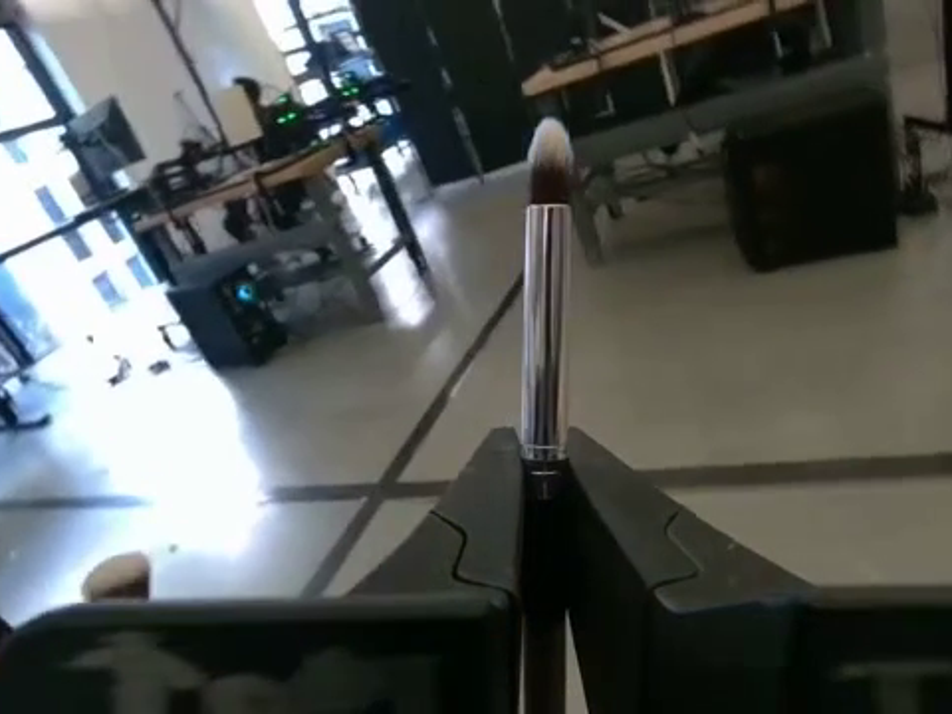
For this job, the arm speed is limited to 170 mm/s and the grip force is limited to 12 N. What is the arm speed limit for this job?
The arm speed limit is 170 mm/s.
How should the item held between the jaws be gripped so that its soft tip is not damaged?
It should be held gently by its handle or metal collar, keeping the bristles free of contact.
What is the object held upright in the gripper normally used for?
It is a small brush of the kind normally used for applying or blending makeup.
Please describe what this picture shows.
A black gripper holds a small brush with pale-tipped bristles and a shiny metal collar upright, with a tilted view of a room containing desks, computer equipment and bright windows behind it.
